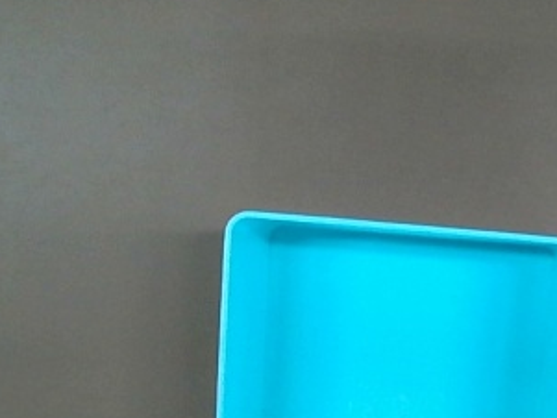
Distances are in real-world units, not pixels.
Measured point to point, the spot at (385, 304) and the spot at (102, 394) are 0.217 metres apart.
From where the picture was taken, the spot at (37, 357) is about 0.542 metres away.
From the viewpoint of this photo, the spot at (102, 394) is 0.536 metres away.
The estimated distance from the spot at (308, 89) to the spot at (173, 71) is 0.093 metres.
